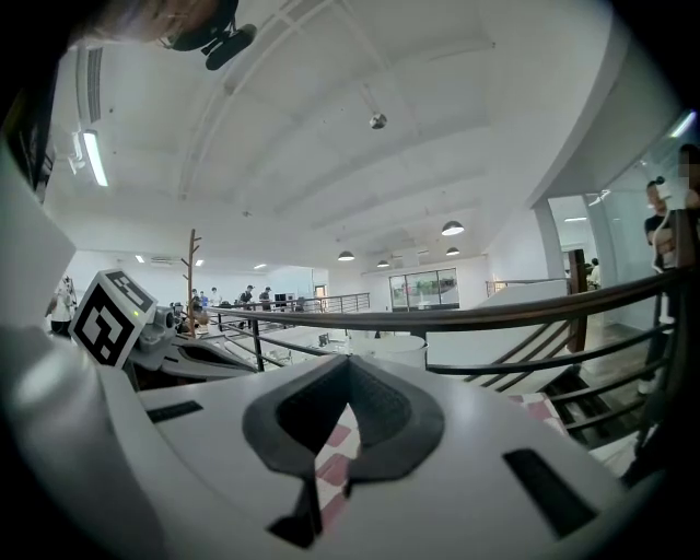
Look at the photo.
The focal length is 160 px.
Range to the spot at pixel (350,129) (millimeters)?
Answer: It's 2186 millimeters away.
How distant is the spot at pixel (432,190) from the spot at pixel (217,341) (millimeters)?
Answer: approx 4991 millimeters
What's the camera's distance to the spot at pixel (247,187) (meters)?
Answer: Close to 3.071 meters.
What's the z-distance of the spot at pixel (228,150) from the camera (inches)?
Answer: Close to 81.7 inches.
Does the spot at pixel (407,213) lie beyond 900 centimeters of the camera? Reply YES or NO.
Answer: NO.
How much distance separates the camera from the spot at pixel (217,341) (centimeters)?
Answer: 153.1 centimeters or so.
